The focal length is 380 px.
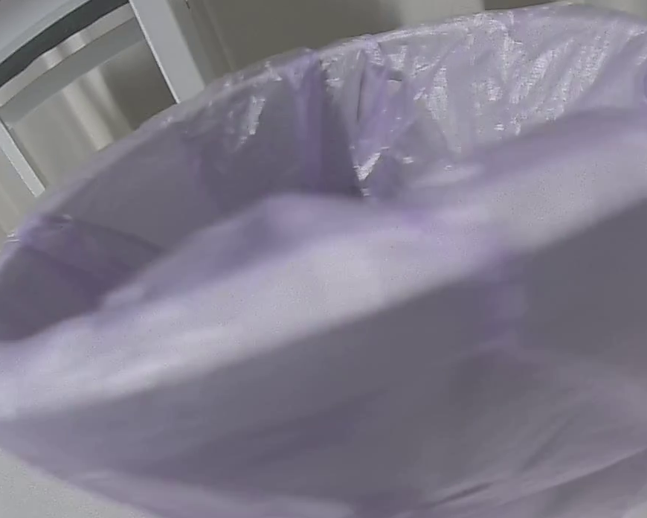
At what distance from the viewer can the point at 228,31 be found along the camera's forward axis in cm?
36.4

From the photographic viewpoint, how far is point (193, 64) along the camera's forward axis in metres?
0.29

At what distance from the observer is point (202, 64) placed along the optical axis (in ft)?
0.99

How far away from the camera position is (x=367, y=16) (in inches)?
15.02

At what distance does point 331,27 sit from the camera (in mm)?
382

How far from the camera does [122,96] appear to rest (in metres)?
0.65
